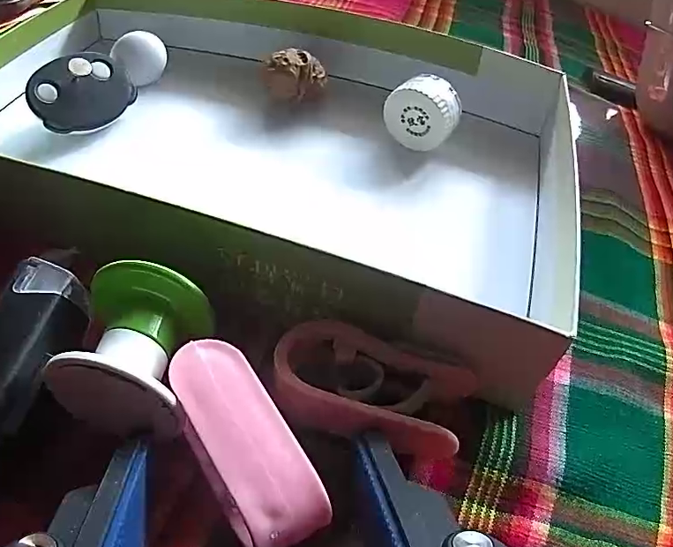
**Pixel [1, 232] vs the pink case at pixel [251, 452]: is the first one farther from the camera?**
Yes.

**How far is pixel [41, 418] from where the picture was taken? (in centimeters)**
Pixel [41, 418] sits about 11.1 cm away.

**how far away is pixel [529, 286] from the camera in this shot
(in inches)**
Roughly 6.7 in.

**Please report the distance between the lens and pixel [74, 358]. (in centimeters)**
Depth: 9.8 cm.

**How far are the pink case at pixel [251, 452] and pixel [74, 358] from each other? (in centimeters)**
About 4.0 cm.

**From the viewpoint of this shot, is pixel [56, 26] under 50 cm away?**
Yes.

